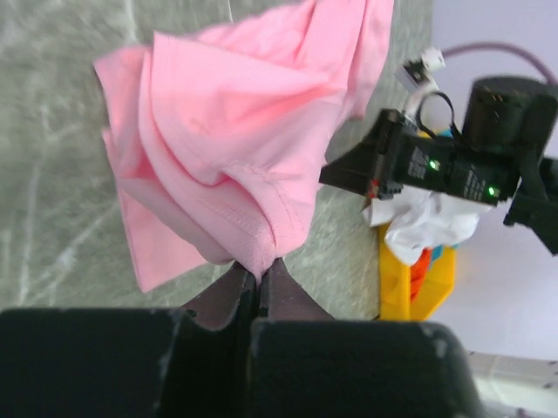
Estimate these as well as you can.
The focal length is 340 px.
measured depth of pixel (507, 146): 30.0 cm
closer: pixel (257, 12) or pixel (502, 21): Pixel (257, 12)
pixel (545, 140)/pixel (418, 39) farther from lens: Pixel (418, 39)
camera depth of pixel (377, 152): 37.8 cm
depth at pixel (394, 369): 3.1 cm
